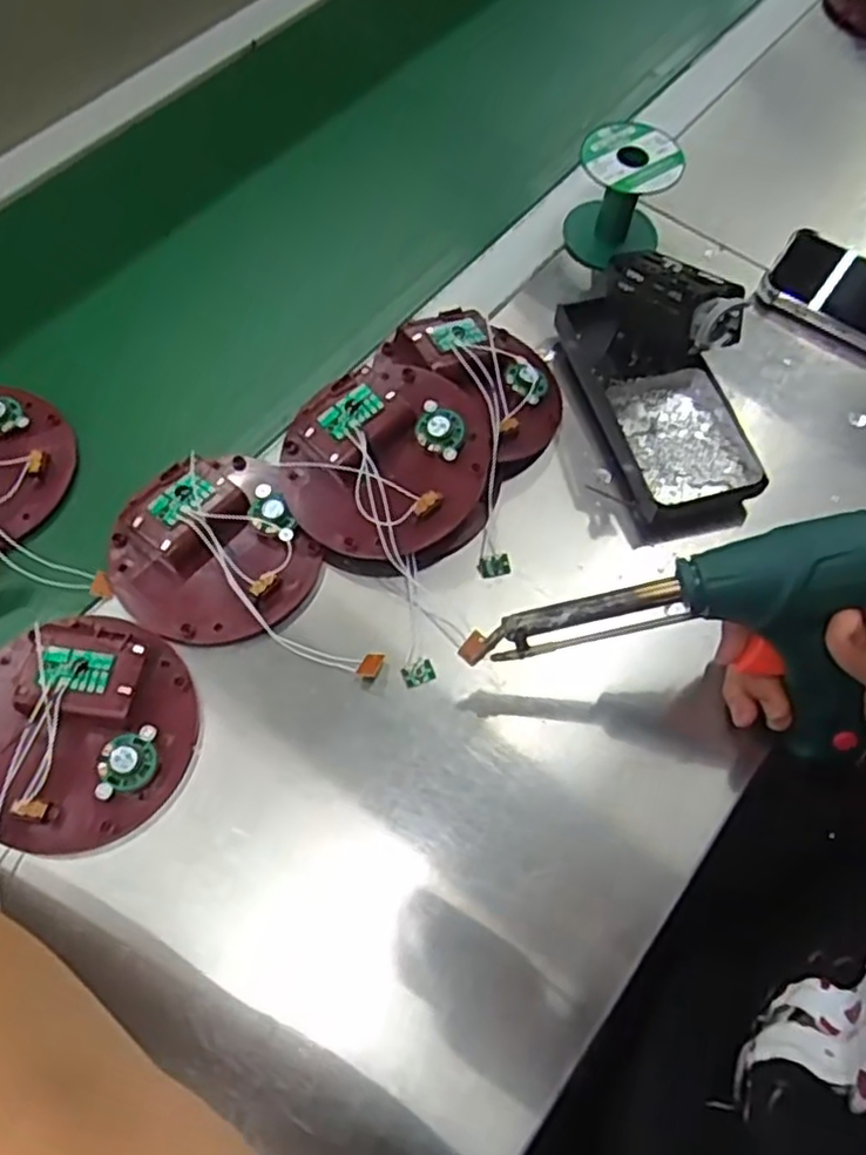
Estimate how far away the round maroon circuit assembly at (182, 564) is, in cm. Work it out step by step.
Edges: (107, 552), (323, 552)
True size: about 12.3 cm
Size in pixels = 323 - 107 = 216 px
Focal length: about 800 px
Distance = focal length * true size / size in pixels = 800 * 12.3 / 216 = 45.6 cm
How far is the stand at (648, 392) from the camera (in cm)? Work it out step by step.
Edges: (642, 253), (676, 530)
True size: about 16.5 cm
Size in pixels = sqrt((676 - 642)^2 + (530 - 253)^2) = 279 px
Distance = focal length * true size / size in pixels = 800 * 16.5 / 279 = 47.3 cm
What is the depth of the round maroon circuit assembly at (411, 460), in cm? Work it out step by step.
Edges: (279, 458), (491, 456)
True size: about 12.5 cm
Size in pixels = sqrt((491 - 279)^2 + (458 - 456)^2) = 212 px
Distance = focal length * true size / size in pixels = 800 * 12.5 / 212 = 47.2 cm
